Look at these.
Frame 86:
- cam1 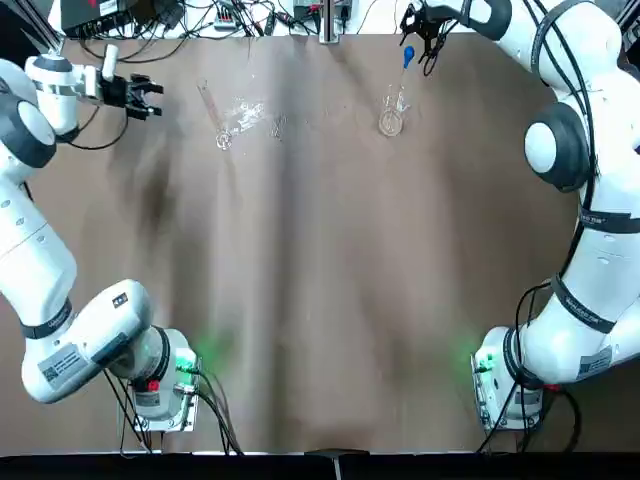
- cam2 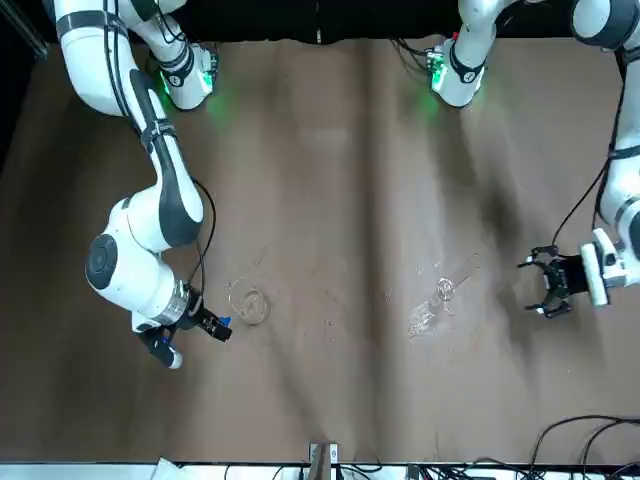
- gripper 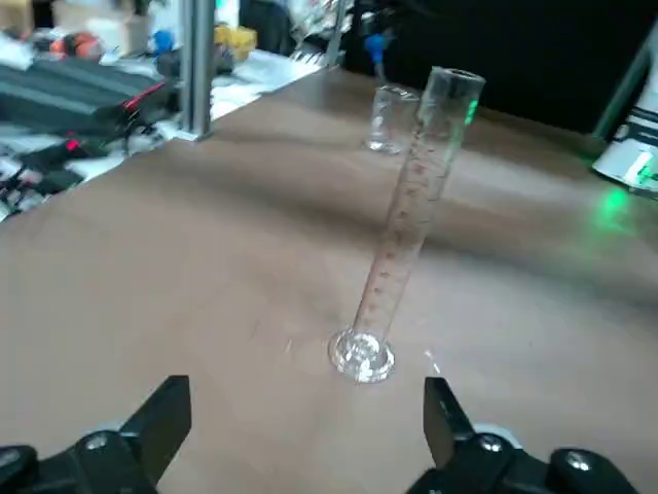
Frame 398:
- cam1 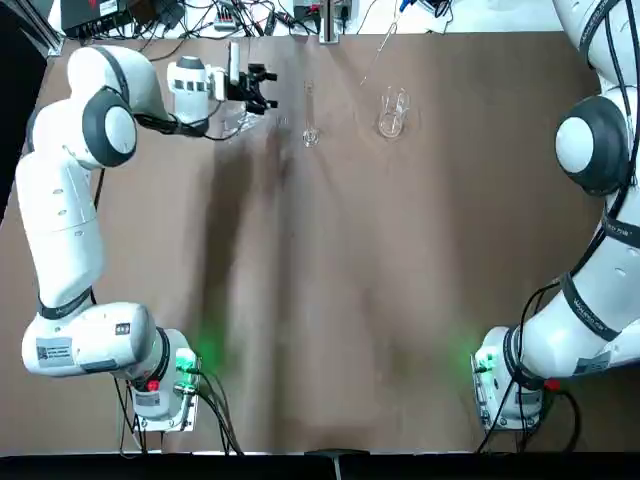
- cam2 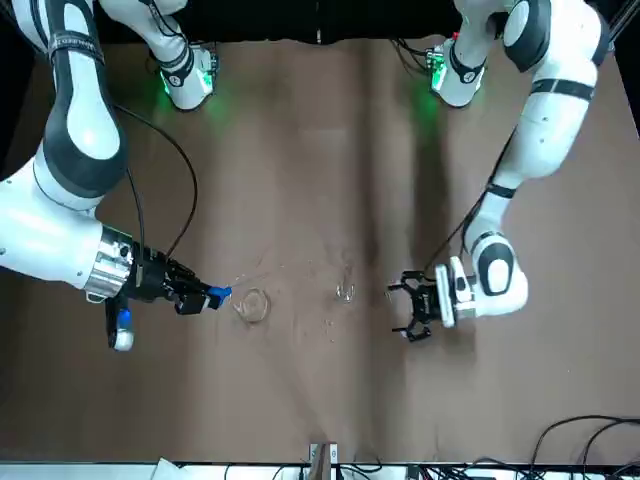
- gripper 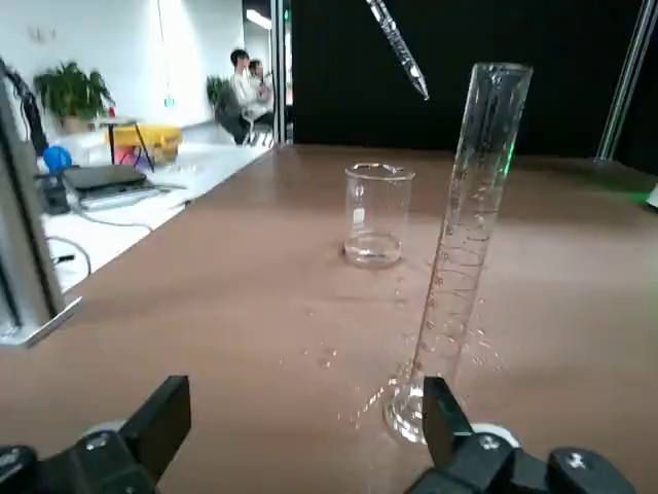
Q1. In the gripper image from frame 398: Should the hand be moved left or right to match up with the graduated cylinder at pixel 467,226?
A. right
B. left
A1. A. right

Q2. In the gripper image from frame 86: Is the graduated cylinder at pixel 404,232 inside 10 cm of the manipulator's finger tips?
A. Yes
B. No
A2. B. No

